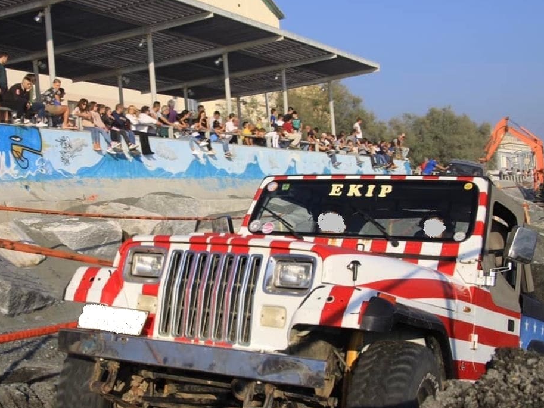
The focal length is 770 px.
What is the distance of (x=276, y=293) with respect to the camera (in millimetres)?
4157

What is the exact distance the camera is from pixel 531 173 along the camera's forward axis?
3980cm

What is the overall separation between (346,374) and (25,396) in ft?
9.44

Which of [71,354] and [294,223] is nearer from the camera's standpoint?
[71,354]

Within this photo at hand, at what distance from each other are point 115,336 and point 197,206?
37.2 ft

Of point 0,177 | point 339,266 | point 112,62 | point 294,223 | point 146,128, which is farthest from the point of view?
point 112,62

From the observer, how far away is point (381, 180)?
5784mm

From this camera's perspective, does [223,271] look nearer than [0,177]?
Yes

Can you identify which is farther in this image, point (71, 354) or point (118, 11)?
point (118, 11)

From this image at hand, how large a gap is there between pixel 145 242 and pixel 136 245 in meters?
0.07

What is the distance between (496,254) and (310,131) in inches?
766

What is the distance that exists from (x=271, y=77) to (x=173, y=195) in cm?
1424

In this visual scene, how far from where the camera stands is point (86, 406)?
14.9 feet

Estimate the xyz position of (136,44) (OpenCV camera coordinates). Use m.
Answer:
(-3.97, -4.68, 22.59)

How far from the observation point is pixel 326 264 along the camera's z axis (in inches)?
165

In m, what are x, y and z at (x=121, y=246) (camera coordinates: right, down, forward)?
(-0.94, 0.27, 4.82)

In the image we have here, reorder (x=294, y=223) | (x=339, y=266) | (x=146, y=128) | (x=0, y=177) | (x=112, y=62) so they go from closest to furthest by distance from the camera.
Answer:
(x=339, y=266), (x=294, y=223), (x=0, y=177), (x=146, y=128), (x=112, y=62)

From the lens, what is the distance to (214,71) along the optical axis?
27.6m

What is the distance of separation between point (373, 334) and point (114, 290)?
1.58 meters

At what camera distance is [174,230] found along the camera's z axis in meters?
13.1

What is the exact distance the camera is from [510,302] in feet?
18.9

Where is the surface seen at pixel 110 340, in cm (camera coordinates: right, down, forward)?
(-89, 76, 423)

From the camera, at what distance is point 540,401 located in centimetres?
345
